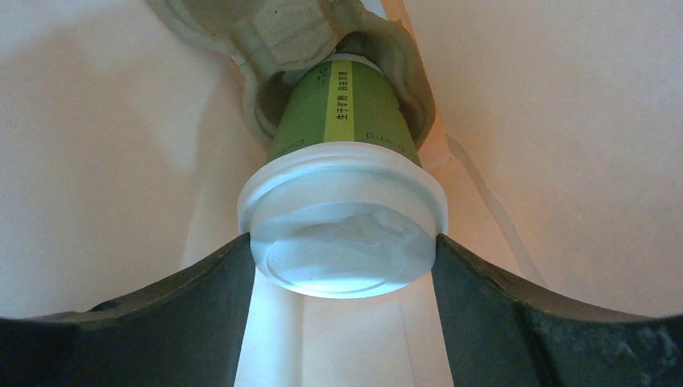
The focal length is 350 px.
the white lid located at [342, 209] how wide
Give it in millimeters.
That'd be about 82 millimetres.
